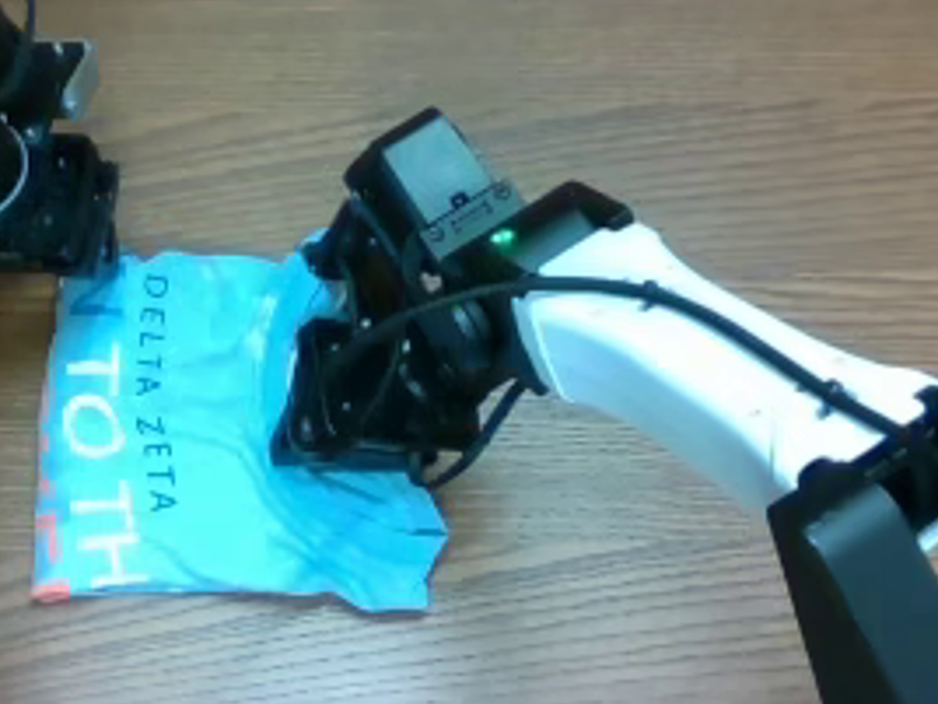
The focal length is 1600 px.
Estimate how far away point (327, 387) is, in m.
0.786
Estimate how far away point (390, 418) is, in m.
0.791
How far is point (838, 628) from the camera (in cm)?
48.1
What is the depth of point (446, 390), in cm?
76.4
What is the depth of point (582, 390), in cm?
63.2
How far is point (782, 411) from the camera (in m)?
0.520
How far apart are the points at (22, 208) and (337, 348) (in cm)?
17.1
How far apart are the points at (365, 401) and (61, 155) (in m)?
0.197
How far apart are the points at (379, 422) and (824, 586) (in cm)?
34.2
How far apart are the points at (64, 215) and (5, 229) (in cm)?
3.1
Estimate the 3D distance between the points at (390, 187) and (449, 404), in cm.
11.1
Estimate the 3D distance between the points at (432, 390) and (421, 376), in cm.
0.9
